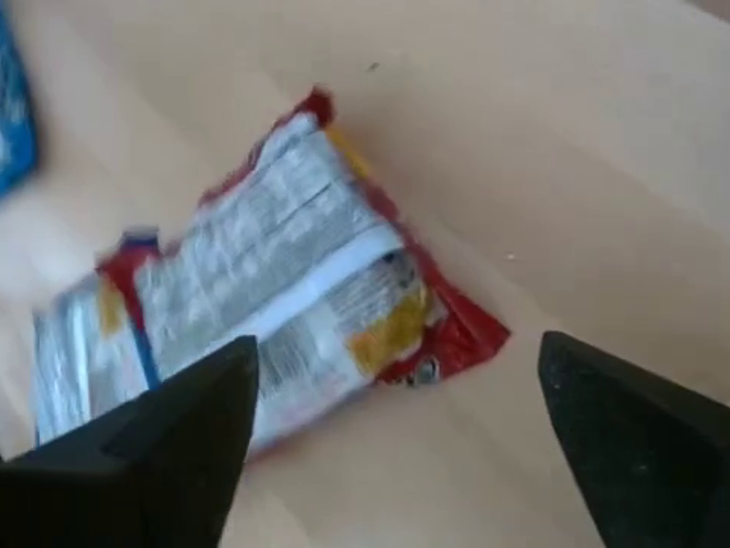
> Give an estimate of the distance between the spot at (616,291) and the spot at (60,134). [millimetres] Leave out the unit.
308
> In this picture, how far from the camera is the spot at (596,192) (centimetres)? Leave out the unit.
15.0
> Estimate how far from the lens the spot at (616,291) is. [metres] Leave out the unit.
0.149
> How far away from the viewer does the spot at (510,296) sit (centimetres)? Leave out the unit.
16.5
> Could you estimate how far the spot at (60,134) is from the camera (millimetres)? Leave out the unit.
290
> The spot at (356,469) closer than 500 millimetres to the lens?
Yes
